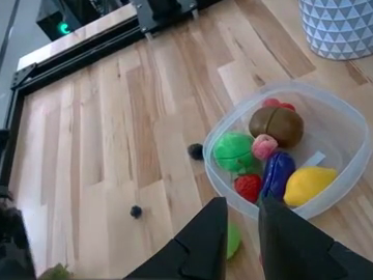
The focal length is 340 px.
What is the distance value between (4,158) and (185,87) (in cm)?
34.8

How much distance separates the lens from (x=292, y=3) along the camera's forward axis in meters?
0.598

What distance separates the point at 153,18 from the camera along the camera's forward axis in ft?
2.328

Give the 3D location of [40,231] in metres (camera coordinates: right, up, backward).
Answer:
(-0.210, -0.133, -0.499)

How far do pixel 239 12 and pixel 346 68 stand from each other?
270 mm

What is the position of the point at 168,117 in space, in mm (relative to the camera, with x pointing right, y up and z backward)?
(-28, 35, -542)

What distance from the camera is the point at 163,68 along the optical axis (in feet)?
2.062

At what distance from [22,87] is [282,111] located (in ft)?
1.955

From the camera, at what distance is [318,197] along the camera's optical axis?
308 mm

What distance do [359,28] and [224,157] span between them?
24.8 centimetres

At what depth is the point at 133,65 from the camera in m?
0.673

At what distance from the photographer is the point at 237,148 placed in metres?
0.380

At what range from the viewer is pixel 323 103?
1.429 ft

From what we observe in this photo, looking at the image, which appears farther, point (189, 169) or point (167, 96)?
point (167, 96)

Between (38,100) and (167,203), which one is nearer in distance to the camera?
(167,203)

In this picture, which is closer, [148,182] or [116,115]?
[148,182]

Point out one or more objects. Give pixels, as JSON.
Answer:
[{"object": "clear round tupperware", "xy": [346, 148]}]

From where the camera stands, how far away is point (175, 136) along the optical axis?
50.9cm
